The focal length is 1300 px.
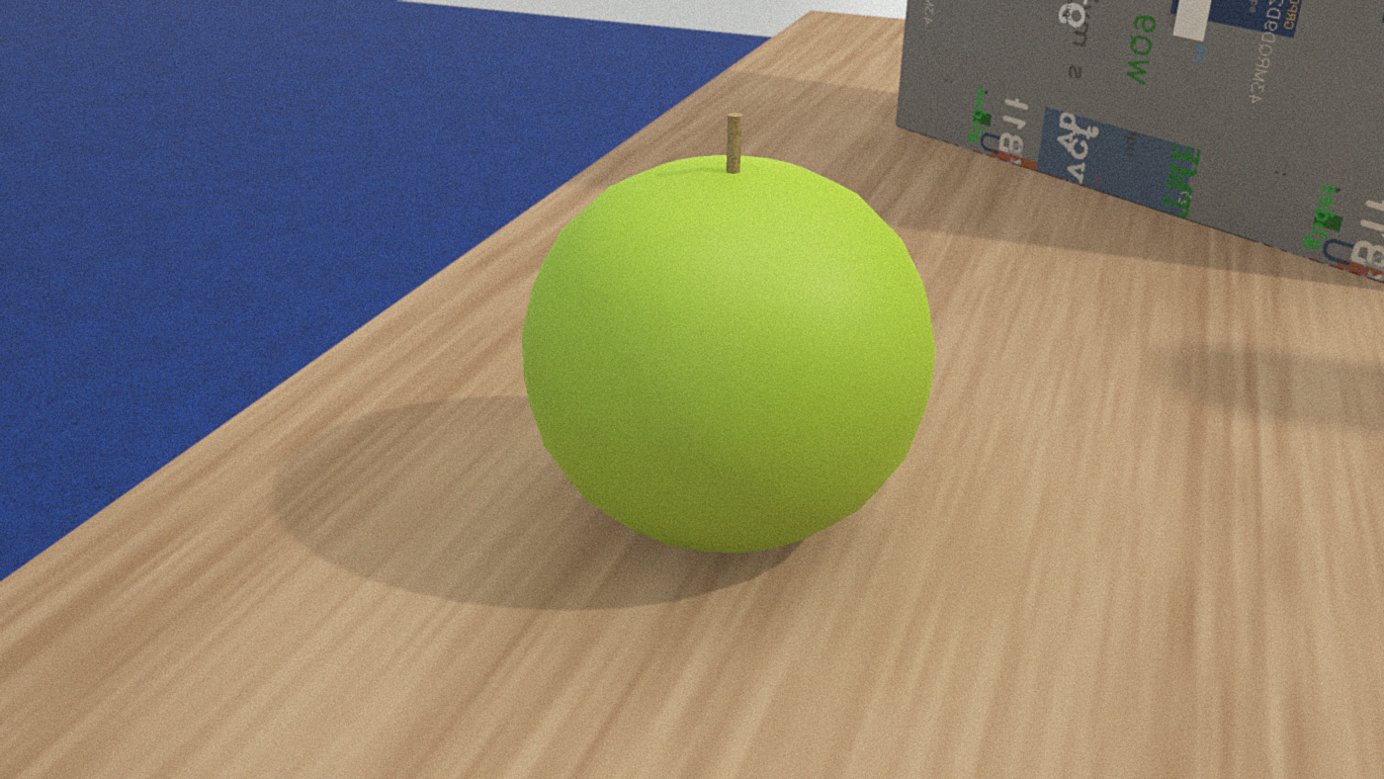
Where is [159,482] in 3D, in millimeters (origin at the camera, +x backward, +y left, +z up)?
(-268, 110, -19)

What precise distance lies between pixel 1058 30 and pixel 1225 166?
0.243ft

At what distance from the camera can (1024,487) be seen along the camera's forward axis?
0.271 m

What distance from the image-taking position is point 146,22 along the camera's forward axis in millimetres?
4802

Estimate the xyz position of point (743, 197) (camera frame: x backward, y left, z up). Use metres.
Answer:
(-0.220, -0.009, 0.033)

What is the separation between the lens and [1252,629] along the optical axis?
23.1 centimetres

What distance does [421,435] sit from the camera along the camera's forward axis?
0.940 feet

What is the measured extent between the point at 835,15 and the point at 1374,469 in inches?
18.21

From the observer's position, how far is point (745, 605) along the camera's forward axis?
0.769 feet

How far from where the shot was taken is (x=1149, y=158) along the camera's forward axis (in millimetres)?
419

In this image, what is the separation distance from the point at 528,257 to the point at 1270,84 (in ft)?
0.734

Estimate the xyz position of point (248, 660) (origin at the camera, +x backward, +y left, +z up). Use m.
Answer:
(-0.219, 0.075, -0.046)

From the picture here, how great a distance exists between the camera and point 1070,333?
339 millimetres

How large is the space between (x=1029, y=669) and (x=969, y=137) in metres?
0.295

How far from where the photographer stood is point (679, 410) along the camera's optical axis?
21.0cm

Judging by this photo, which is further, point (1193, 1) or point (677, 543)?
point (1193, 1)

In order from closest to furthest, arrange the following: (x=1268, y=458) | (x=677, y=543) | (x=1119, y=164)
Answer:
(x=677, y=543), (x=1268, y=458), (x=1119, y=164)

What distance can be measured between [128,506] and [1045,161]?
32.1cm

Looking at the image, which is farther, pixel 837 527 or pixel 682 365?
pixel 837 527

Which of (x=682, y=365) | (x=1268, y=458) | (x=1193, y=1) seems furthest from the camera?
(x=1193, y=1)

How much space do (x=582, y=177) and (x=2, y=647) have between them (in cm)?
26.4

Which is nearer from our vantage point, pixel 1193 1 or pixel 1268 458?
pixel 1268 458

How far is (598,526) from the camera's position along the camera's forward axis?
10.08 inches
